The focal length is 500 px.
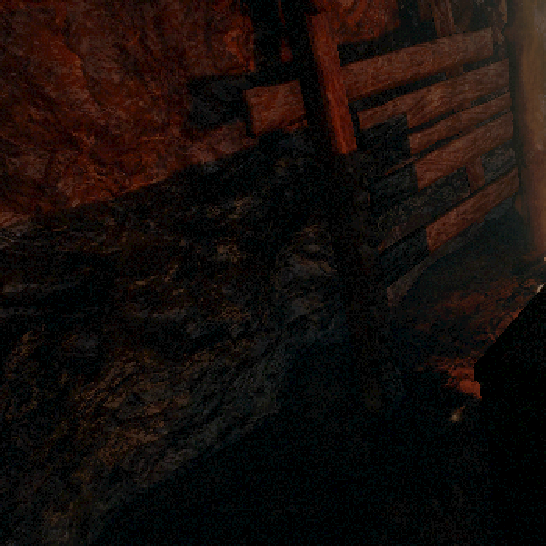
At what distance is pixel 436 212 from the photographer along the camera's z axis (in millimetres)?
5137

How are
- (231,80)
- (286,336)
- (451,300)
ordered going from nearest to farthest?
(231,80) → (286,336) → (451,300)

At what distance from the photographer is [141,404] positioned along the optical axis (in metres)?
3.51

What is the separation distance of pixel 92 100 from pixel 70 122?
5.8 inches

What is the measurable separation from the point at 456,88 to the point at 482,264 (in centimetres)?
203

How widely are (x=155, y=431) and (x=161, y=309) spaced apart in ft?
3.07

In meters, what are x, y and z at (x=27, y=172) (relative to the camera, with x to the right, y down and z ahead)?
(-1.17, -0.50, 2.51)

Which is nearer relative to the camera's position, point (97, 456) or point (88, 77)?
point (88, 77)

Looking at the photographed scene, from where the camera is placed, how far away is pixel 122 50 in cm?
250

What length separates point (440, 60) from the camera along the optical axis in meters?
3.55

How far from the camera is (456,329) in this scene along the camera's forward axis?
4247mm

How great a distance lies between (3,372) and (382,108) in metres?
2.72

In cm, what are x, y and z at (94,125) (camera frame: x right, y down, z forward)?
(-87, -74, 252)

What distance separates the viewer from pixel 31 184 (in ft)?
8.34

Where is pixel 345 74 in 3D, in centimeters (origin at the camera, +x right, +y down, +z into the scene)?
(45, -124, 298)

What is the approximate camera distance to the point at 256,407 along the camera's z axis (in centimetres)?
389

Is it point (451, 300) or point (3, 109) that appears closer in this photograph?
point (3, 109)

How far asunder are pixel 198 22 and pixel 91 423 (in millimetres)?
2451

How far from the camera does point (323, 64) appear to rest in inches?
104

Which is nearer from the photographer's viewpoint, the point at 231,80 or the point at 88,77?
the point at 88,77

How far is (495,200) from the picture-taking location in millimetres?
4393

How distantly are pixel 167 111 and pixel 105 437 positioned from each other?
81.7 inches

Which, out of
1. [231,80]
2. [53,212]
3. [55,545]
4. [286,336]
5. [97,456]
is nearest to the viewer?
[53,212]
